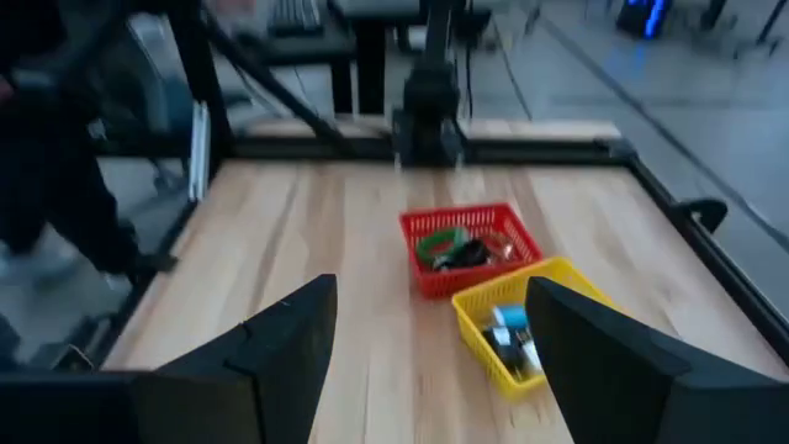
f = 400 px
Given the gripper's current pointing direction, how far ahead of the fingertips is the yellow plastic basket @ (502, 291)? About 29.7 centimetres.
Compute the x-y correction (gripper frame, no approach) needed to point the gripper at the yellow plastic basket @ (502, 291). Go 10.9 centimetres to the right and 17.2 centimetres down.
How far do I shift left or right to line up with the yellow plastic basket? Looks like 10.9 centimetres to the right.
